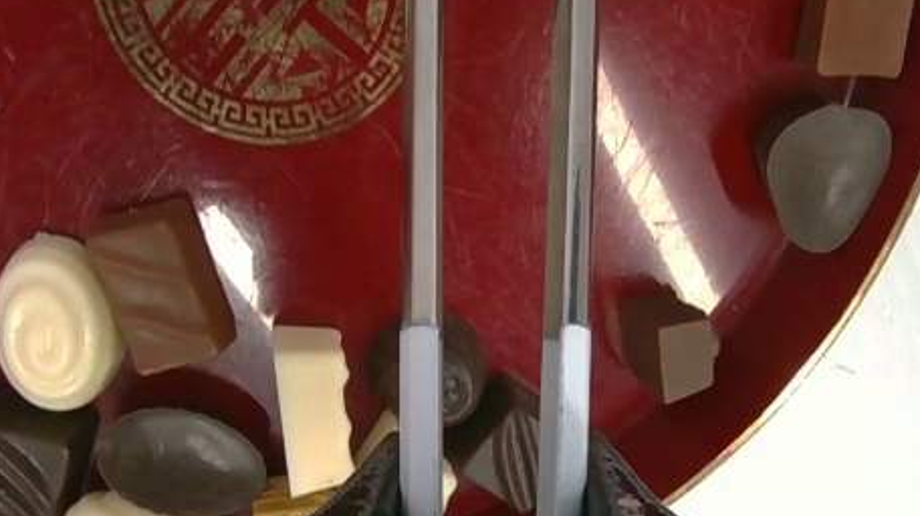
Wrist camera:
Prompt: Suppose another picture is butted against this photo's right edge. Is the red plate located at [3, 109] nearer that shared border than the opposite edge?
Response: no

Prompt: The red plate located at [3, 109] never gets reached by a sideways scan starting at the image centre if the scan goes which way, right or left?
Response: right

